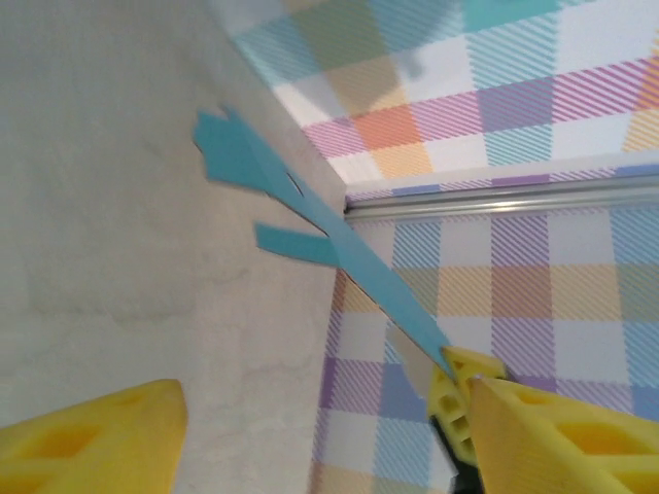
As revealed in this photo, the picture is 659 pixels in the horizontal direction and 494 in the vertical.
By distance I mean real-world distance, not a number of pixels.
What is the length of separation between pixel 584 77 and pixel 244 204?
0.424 metres

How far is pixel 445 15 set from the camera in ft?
1.368

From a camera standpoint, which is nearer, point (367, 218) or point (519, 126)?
point (519, 126)

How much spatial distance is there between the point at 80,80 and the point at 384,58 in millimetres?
324

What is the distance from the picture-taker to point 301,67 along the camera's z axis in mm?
506

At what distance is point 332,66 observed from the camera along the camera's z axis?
49.8 centimetres

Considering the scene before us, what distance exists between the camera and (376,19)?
0.430 metres

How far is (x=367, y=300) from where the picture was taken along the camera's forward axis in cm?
76.1

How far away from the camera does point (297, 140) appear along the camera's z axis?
60.8 centimetres

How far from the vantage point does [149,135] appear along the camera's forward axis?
36.6 cm

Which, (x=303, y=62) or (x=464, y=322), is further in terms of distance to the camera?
(x=464, y=322)

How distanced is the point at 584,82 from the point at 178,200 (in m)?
0.478

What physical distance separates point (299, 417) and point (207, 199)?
34.6 cm

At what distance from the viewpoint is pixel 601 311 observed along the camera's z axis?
1.953 ft

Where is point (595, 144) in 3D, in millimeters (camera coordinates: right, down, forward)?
(386, -147, 568)

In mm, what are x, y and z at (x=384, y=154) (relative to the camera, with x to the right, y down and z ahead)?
(99, -152, 659)

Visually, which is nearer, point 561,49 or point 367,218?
point 561,49
